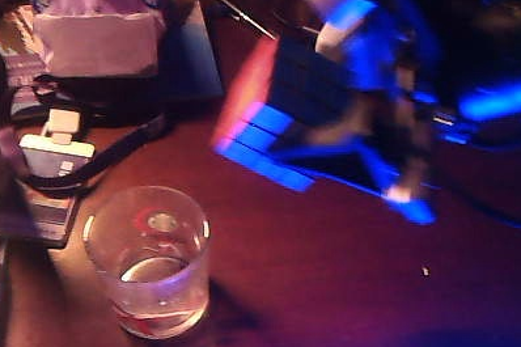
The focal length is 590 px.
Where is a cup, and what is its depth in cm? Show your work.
Pixel: (145, 240)
Endpoints: (125, 190), (189, 326)
Span in the image = √((189 - 125)² + (326 - 190)²) = 150 px
Physical span ≈ 11.3 cm
Depth = focal length × physical span / span in the image = 590 × 11.3 / 150 = 44.4 cm
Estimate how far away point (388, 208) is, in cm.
53.4
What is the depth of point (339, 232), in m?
0.516
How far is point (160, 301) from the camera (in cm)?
40.5
